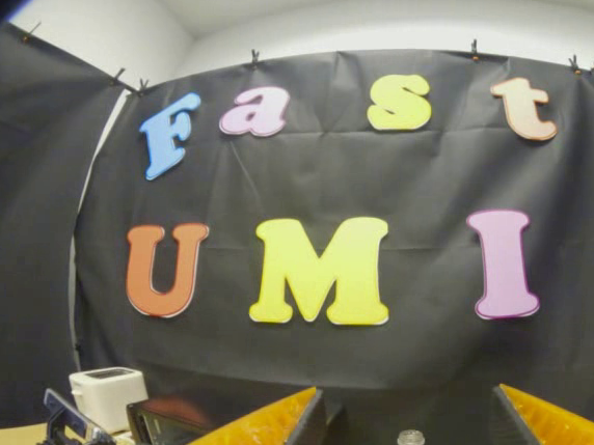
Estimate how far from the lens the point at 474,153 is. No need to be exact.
Depth: 31 inches.

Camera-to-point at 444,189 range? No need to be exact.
Approximately 30 inches.

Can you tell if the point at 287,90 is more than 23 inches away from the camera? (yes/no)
Yes.

